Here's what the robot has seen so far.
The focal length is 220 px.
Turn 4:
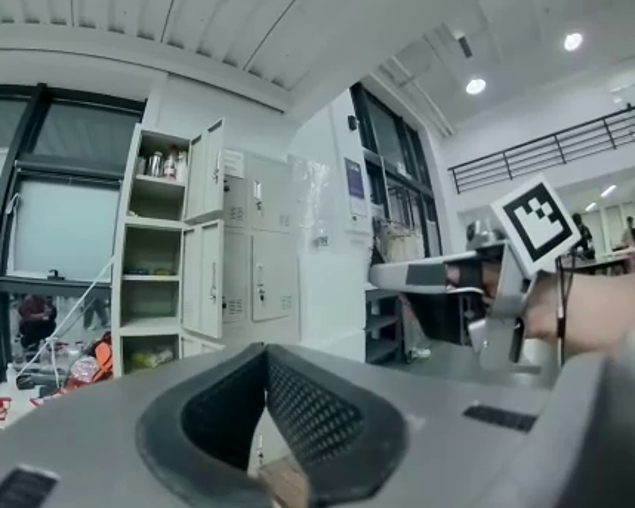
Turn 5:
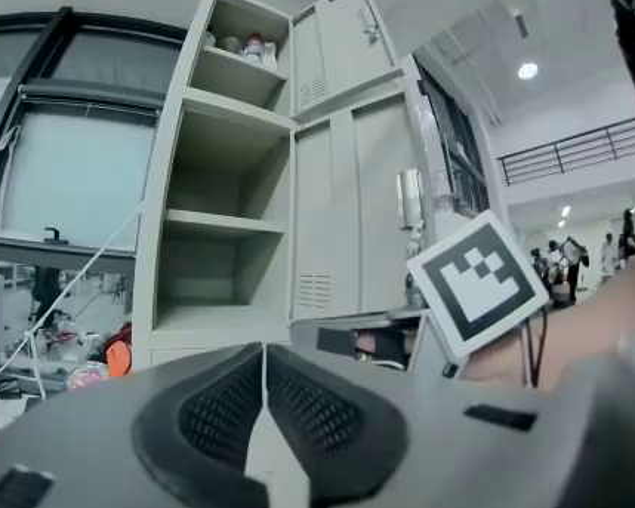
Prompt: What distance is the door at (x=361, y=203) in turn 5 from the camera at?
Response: 38.4cm.

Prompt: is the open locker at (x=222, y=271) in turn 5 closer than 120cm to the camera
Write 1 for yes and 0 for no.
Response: 1

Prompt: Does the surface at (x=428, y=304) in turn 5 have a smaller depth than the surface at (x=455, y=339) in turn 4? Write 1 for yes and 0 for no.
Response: 1

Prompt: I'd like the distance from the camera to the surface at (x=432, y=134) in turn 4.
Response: 570.0cm.

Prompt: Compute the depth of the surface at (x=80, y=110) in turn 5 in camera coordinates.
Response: 58.1cm.

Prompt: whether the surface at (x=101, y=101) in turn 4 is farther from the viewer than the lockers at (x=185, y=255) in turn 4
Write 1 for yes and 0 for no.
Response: 1

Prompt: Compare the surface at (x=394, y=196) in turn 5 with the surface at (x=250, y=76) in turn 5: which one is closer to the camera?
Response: The surface at (x=394, y=196) in turn 5.

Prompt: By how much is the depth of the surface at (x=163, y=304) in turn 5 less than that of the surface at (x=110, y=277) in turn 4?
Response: 59.4cm.

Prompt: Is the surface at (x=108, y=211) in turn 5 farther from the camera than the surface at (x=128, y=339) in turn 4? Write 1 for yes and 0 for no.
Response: 0

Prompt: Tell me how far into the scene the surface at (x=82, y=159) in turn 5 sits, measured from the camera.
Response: 62.5cm.

